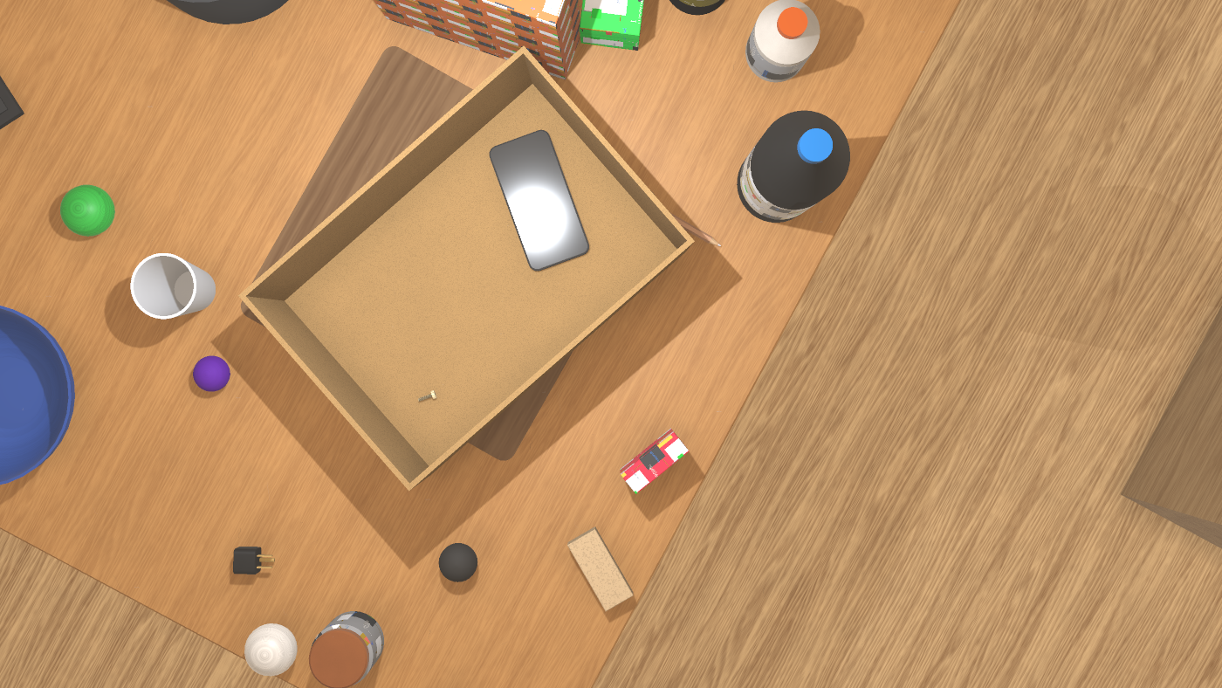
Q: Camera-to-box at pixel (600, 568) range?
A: Depth: 1.56 meters.
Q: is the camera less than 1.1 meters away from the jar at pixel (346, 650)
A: No
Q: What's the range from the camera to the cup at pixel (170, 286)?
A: I'd say 1.57 meters.
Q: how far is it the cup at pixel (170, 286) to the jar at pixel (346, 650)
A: About 0.45 meters, straight-line.
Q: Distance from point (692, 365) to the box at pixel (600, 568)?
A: That's roughly 0.25 meters.
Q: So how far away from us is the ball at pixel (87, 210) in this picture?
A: 1.53 meters.
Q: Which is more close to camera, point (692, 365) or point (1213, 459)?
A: It looks like point (692, 365) is nearer.
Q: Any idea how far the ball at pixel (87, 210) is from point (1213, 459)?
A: About 1.69 meters apart.
